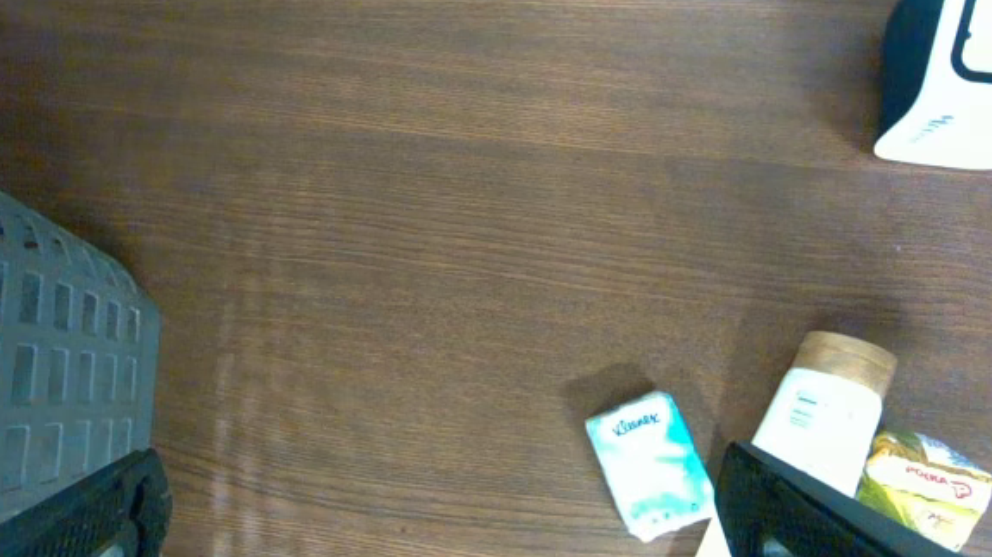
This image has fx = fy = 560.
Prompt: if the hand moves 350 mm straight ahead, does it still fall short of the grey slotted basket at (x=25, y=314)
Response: No

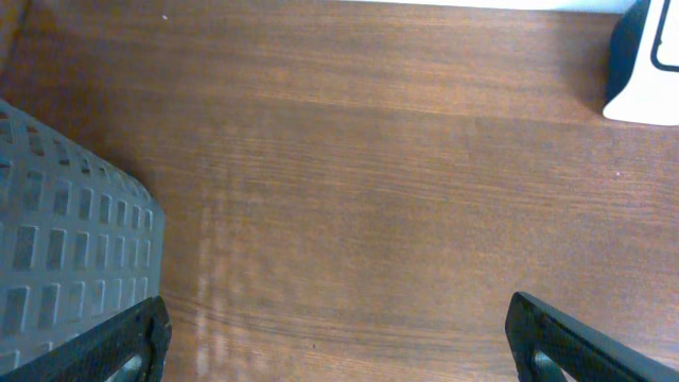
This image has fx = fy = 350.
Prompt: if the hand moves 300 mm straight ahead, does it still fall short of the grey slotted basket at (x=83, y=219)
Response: No

